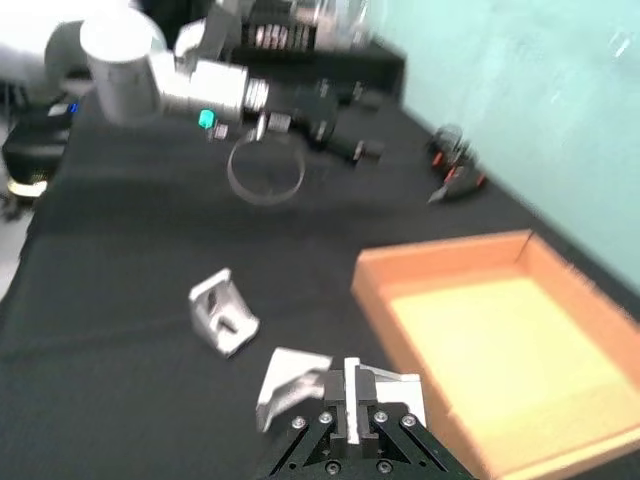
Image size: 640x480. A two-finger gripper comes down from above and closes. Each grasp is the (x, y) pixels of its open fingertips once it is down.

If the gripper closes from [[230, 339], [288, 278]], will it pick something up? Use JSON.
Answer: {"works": false, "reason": "slips"}

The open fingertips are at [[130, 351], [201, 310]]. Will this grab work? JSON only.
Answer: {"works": false, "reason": "finger_hits_object"}

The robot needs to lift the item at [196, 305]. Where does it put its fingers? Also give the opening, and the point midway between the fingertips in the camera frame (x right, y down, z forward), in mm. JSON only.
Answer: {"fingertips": [[184, 335], [242, 295]], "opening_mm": 59, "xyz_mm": [-82, 58, 313]}

